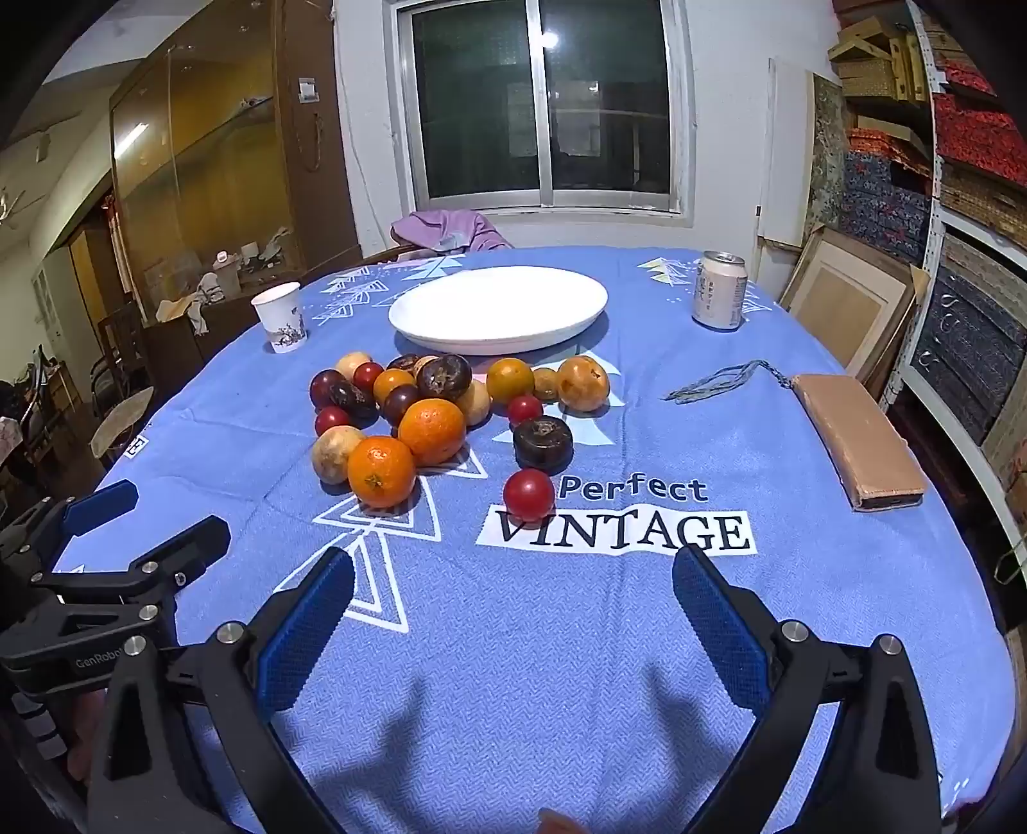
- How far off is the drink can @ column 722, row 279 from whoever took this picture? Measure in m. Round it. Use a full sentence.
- The drink can @ column 722, row 279 appears at a camera distance of 0.39m.
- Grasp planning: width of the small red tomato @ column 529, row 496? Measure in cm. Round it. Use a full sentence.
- In reality, the small red tomato @ column 529, row 496 is 3cm wide.
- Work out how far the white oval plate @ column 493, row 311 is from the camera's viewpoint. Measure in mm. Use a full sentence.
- The depth of the white oval plate @ column 493, row 311 is 477mm.
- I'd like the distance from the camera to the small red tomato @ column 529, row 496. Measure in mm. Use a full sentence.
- The distance between the lens and the small red tomato @ column 529, row 496 is 224mm.
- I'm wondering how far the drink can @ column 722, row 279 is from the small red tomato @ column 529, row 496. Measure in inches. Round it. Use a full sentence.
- The distance of the small red tomato @ column 529, row 496 from the drink can @ column 722, row 279 is about 14in.
